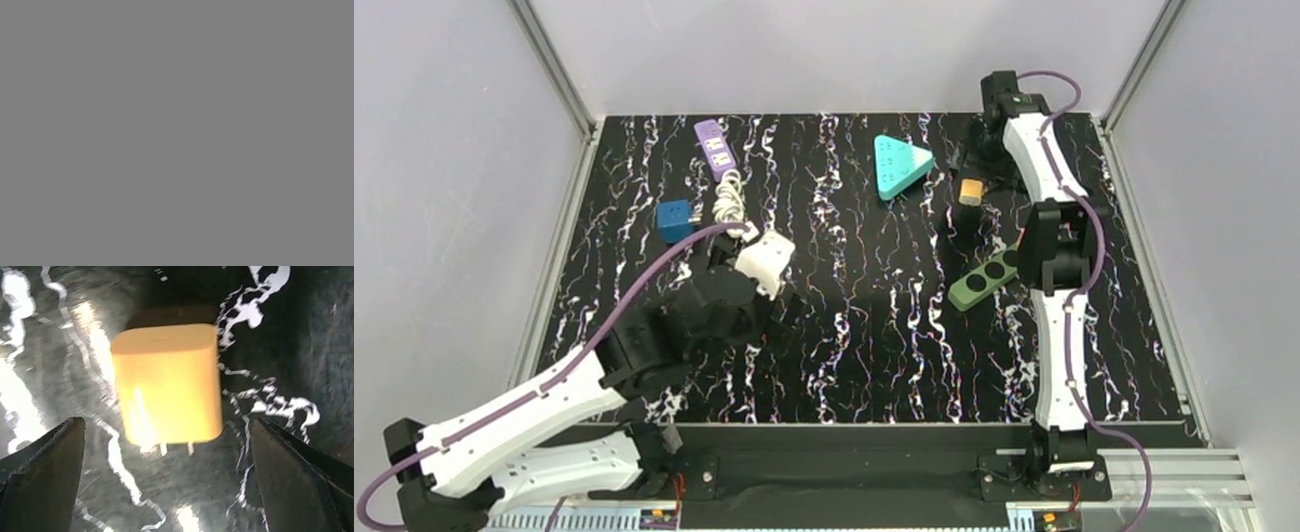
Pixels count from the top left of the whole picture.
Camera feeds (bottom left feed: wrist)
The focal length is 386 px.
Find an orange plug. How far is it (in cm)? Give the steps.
Position in the image: (166, 387)
Edge pixels: (162, 326), (170, 442)
Size in the image = √((170 - 162)² + (442 - 326)²) = 116 px
True size ≈ 4.8 cm
Depth = focal length × true size / size in the image = 386 × 4.8 / 116 = 16.0 cm
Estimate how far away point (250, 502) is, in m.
0.209
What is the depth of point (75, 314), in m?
0.167
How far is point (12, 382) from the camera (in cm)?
18.7
